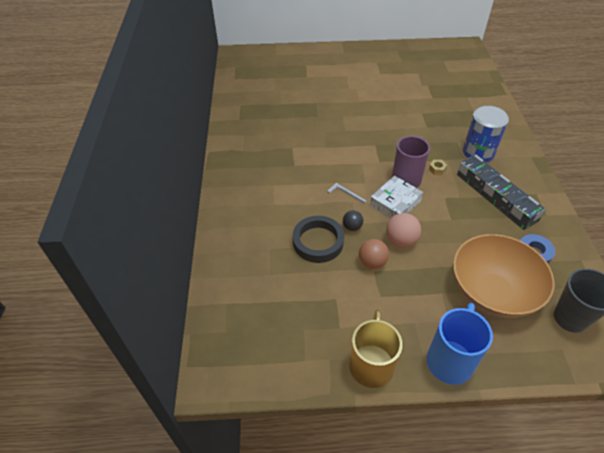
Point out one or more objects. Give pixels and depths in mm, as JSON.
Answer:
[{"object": "bowl", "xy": [503, 276], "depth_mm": 917}]

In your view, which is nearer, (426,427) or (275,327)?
(275,327)

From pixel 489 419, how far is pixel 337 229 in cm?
106.9

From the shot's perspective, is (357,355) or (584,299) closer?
(357,355)

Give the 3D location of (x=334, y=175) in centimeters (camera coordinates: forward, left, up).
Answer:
(110.4, -7.3, 11.6)

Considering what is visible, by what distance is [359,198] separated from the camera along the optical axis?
1047mm

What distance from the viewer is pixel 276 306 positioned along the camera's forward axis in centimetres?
88.5

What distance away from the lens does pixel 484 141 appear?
1.071 metres

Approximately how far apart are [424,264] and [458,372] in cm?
24.1

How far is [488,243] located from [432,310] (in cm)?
17.0

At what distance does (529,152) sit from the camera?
114.6 cm

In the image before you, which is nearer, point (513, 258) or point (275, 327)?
point (275, 327)

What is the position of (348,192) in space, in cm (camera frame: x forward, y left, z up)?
(105.9, -10.1, 7.5)

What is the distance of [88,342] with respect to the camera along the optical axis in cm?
182.4

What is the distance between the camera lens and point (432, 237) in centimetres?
98.5

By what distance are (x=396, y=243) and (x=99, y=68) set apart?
2.717m

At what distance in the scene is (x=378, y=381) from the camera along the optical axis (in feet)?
2.518

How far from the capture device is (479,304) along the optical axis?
0.819m
